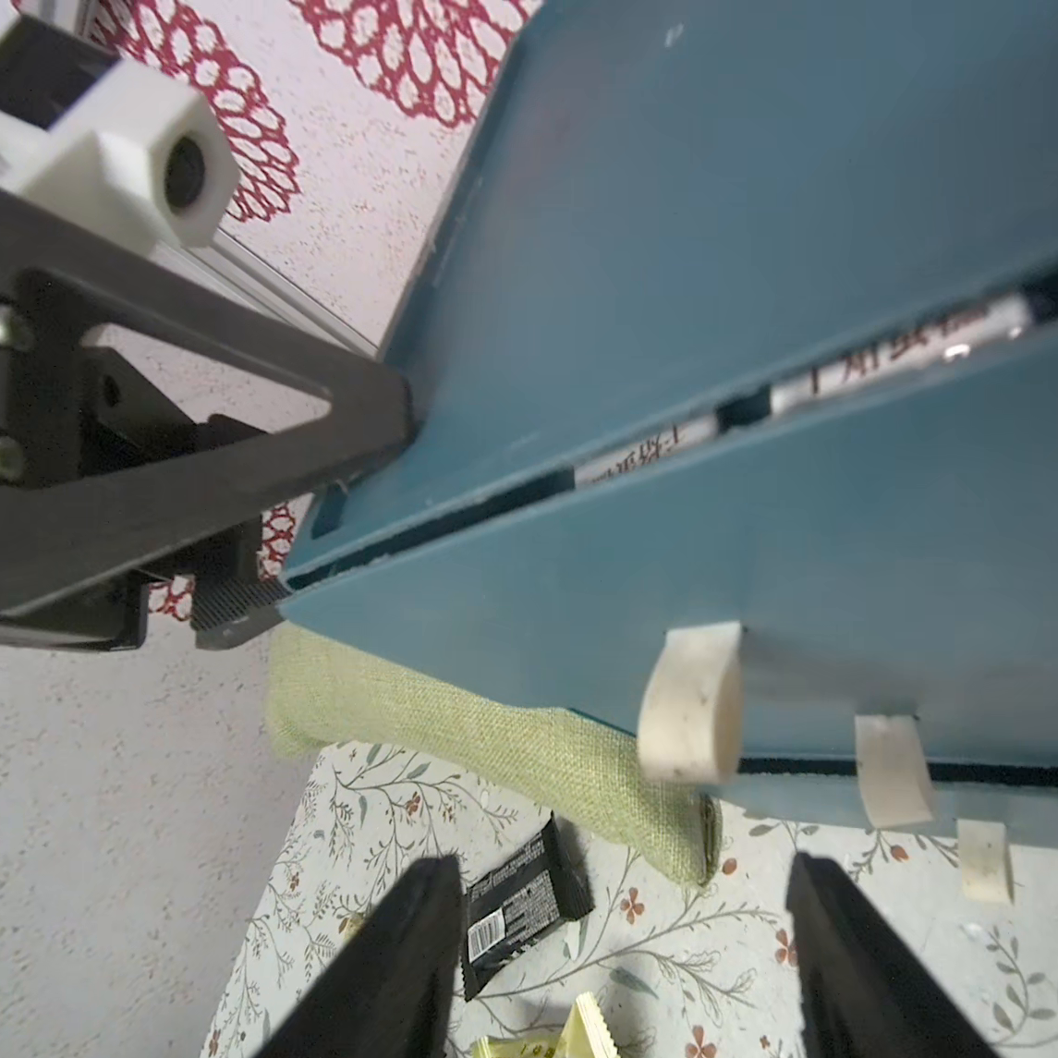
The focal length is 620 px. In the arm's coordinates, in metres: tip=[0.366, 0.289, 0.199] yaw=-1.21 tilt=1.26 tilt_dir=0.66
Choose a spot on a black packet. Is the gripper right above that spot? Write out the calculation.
Black packet: at (528, 894)
Going straight down, the gripper lands at: (1003, 997)
Gap right in the picture ≈ -0.215 m
Gap up in the picture ≈ 0.052 m
Picture right, in the arm's axes = (cos(yaw), sin(yaw)) = (cos(-1.21), sin(-1.21)) = (0.353, -0.936)
Picture up, in the arm's axes = (-sin(yaw), cos(yaw)) = (0.936, 0.353)
Move = gap right · picture right + gap up · picture up = -0.215 · (0.353, -0.936) + 0.052 · (0.936, 0.353) = (-0.027, 0.220) m
Goal = tip + move = (0.366, 0.289) + (-0.027, 0.220) = (0.339, 0.509) m
Distance to move = √((-0.027)² + 0.220²) = 0.222 m
Lined up (within 0.02 m)? 0.222 ≥ 0.02, so no
